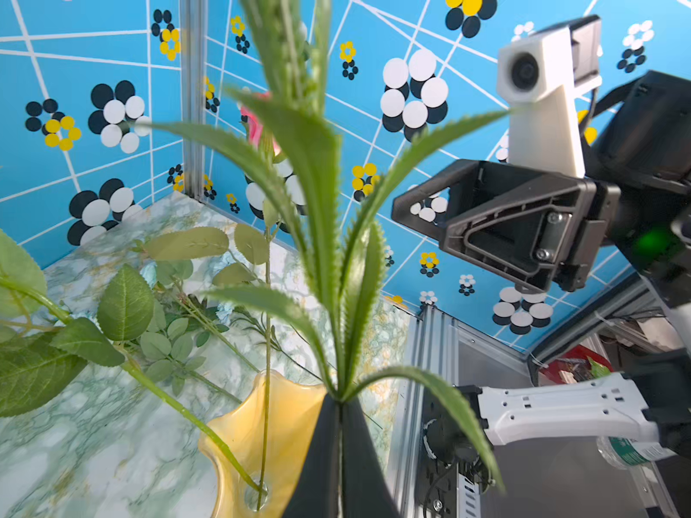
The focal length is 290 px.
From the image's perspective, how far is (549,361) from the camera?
78.9 cm

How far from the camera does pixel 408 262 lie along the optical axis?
76.3cm

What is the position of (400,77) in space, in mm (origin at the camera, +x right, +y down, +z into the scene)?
(102, -320, 534)

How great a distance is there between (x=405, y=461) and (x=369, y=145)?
0.58 metres

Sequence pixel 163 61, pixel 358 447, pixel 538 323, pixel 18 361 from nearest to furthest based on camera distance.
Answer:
pixel 358 447 < pixel 18 361 < pixel 163 61 < pixel 538 323

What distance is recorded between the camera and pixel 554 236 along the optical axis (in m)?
0.17

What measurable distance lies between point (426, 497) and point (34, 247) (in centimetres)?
78.6

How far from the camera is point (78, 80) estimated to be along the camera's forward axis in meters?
0.43

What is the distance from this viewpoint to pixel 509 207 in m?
0.17

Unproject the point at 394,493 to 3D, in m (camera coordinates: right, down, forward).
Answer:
(0.080, 0.361, 0.502)

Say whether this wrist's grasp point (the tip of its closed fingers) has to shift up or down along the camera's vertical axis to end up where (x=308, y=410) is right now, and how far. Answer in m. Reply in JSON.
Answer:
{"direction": "down", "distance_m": 0.115}

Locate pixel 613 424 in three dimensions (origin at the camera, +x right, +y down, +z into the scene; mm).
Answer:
(329, 191, 381)

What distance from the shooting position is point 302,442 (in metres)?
0.36

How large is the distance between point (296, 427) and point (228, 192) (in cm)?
64.2

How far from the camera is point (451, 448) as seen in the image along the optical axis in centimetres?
50.7

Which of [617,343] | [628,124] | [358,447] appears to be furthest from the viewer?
[617,343]

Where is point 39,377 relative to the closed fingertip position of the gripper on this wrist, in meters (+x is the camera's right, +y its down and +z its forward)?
(-0.177, 0.020, 0.069)

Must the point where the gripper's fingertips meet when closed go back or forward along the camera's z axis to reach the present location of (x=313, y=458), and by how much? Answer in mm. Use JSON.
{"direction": "back", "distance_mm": 31}

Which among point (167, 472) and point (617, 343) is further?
point (617, 343)

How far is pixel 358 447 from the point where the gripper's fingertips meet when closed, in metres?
0.03

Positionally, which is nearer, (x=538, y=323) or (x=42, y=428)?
(x=42, y=428)

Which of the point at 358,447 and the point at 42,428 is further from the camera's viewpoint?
the point at 42,428

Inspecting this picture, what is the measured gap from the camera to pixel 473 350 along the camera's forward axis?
78.5 centimetres

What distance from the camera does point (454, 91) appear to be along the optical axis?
0.52m

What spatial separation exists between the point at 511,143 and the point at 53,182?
2.209 ft

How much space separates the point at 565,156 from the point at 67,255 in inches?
30.64

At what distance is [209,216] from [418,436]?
68.0 centimetres
